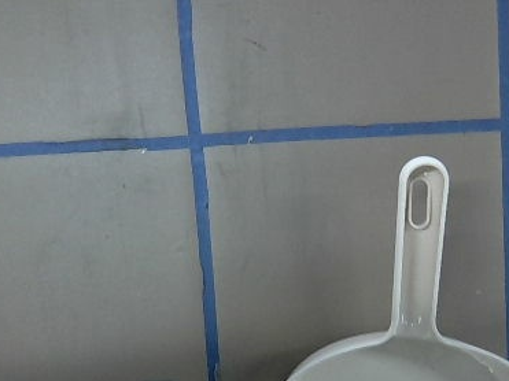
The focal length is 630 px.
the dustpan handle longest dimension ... 0.135m.
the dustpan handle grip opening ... 0.034m.
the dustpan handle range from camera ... 0.484m.
